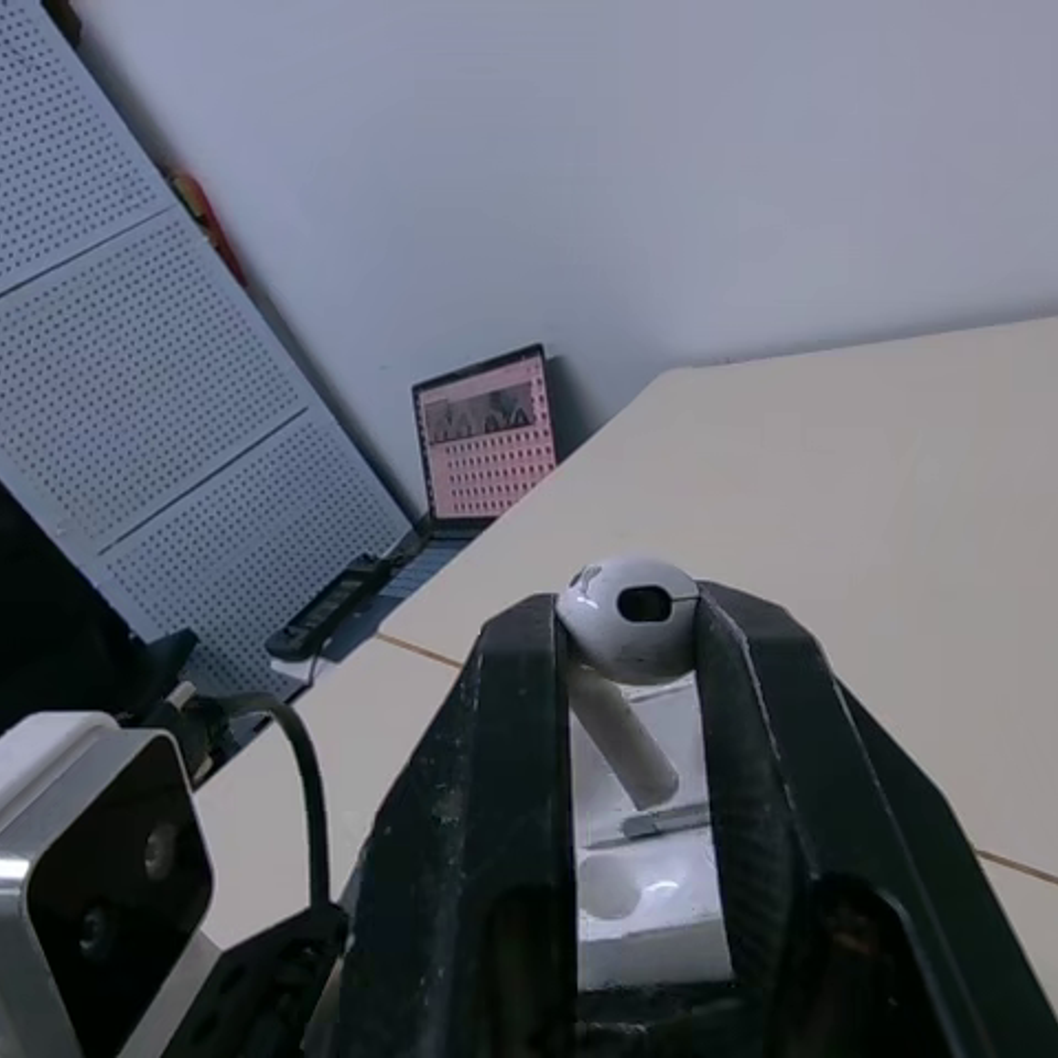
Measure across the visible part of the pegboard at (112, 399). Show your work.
Physical size ≈ 35.0 cm
Opposite edges: (31, 285), (181, 495)
Size in pixels = √((181 − 31)² + (495 − 285)²) = 258 px
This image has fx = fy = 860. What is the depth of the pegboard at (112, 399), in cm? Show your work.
Distance = focal length × physical size / size in pixels = 860 × 35.0 / 258 = 116.7 cm
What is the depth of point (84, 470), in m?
1.226
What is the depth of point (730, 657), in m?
0.081
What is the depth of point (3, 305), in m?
1.165
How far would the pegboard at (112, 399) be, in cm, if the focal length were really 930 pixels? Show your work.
Distance = focal length × physical size / size in pixels = 930 × 35.0 / 258 = 126.2 cm
